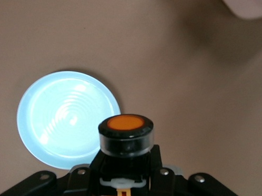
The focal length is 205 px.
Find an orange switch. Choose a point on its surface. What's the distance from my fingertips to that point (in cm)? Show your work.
Where the fingertips would meet: at (129, 162), depth ≈ 16.4 cm
Orange switch: at (125, 133), depth ≈ 11.9 cm
Ahead = object depth - fingertip depth = 11.9 - 16.4 = -4.5 cm
Right of the fingertips ≈ 0.1 cm
Down from the fingertips ≈ -3.4 cm
Total distance = √(ahead² + right² + down²) = √((-4.5)² + 0.1² + (-3.4)²) = 5.6 cm
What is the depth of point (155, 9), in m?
0.378
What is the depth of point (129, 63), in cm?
38.7
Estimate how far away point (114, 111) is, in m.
0.387
